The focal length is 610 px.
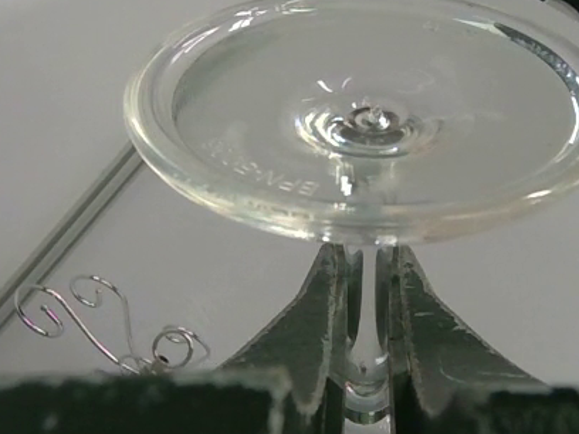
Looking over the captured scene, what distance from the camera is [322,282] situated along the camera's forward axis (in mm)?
118

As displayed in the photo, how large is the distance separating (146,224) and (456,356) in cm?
83.9

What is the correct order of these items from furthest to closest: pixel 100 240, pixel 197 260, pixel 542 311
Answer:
pixel 100 240 → pixel 197 260 → pixel 542 311

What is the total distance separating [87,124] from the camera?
823 mm

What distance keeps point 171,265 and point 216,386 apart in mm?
845

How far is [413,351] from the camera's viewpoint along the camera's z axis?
84mm

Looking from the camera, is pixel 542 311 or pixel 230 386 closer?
pixel 230 386

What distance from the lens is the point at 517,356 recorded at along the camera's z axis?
0.685 metres

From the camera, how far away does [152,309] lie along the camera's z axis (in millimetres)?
858

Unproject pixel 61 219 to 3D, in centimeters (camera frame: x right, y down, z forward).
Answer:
(-30.7, 0.1, 89.8)

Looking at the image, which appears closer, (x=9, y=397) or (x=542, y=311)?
(x=9, y=397)

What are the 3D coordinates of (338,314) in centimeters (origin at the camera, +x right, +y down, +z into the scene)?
(0.8, 1.6, 10.1)

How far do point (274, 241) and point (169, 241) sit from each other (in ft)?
0.495

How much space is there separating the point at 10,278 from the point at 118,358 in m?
0.188

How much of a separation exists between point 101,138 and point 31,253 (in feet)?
0.617

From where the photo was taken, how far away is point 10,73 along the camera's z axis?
2.306 ft

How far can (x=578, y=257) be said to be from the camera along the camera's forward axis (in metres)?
0.688

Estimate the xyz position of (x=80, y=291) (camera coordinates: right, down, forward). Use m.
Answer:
(-0.281, 0.100, 0.898)

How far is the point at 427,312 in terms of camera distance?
0.328 feet

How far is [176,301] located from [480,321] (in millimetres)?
397

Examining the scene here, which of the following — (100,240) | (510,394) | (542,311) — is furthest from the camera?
(100,240)

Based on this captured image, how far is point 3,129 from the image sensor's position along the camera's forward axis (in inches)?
29.16

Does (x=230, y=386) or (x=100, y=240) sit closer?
(x=230, y=386)
